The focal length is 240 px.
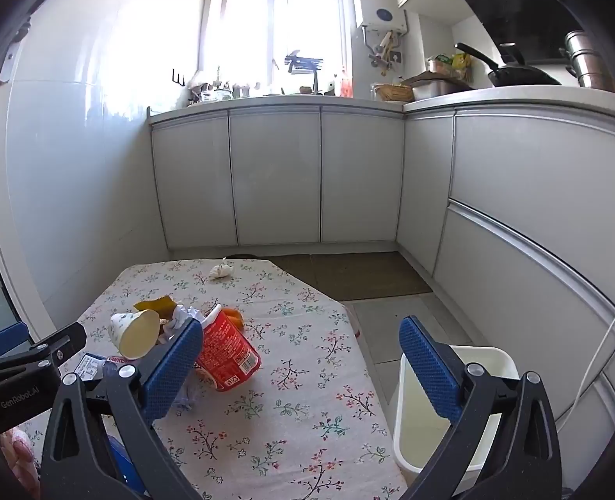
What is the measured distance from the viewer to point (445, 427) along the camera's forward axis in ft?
1.087

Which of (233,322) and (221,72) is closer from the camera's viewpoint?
(233,322)

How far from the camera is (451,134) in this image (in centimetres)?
64.9

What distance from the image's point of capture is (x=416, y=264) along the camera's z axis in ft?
3.457

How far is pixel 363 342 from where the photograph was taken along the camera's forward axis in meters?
0.700

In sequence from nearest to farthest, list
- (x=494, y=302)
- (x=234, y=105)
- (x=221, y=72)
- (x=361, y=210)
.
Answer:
(x=494, y=302)
(x=234, y=105)
(x=361, y=210)
(x=221, y=72)

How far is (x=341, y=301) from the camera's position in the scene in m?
0.896

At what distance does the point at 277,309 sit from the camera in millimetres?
452

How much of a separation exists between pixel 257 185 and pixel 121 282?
2.321 ft

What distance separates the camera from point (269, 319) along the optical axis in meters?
0.423

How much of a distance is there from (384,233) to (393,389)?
82.1cm

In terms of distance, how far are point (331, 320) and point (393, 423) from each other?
219 mm

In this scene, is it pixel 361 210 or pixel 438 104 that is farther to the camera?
pixel 361 210

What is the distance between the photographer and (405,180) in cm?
105.3

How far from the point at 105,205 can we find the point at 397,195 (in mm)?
1263

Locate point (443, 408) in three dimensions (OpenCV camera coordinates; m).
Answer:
(0.049, 0.055, 0.061)

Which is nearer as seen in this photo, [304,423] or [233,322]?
[304,423]

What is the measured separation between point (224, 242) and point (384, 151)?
0.885 meters

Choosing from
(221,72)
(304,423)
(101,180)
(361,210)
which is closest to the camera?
(304,423)

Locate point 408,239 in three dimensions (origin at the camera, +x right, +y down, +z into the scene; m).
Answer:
(0.479, -0.053, 1.073)

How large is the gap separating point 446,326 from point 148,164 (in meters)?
1.421

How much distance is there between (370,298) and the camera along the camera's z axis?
2.973 feet

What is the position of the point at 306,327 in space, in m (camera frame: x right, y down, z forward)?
(-0.001, 0.135, 0.405)
